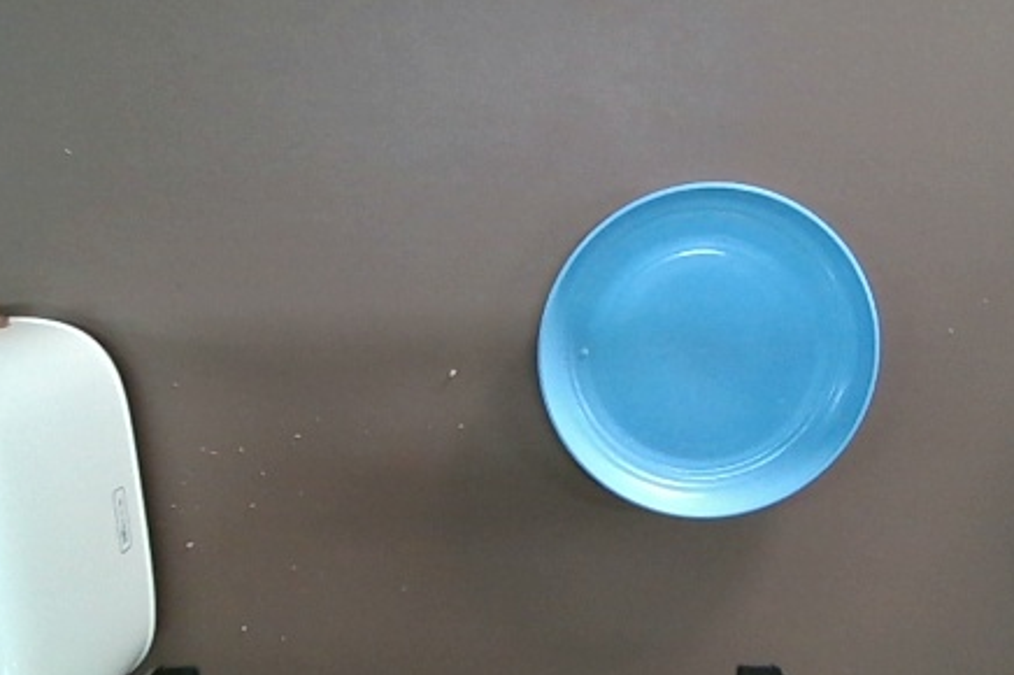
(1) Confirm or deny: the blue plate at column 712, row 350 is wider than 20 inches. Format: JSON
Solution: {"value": false}
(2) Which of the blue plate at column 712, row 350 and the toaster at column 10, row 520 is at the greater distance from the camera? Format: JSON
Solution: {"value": "blue plate"}
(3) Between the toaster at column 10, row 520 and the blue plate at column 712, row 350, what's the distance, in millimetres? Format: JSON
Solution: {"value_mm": 377}
